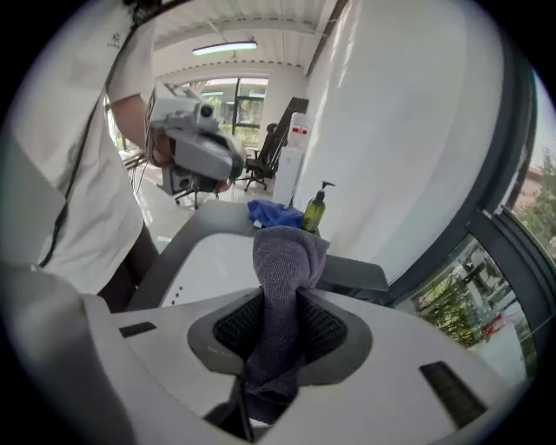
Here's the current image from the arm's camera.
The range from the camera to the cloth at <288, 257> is 0.11 metres.
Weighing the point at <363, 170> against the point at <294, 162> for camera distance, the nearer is the point at <363, 170>.
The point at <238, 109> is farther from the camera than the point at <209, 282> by 2.78 metres.
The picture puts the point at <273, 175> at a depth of 2.34 metres.
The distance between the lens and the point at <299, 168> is 1.70 metres.
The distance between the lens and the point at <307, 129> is 1.41 metres.
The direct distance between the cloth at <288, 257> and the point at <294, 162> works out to 1.79 metres.
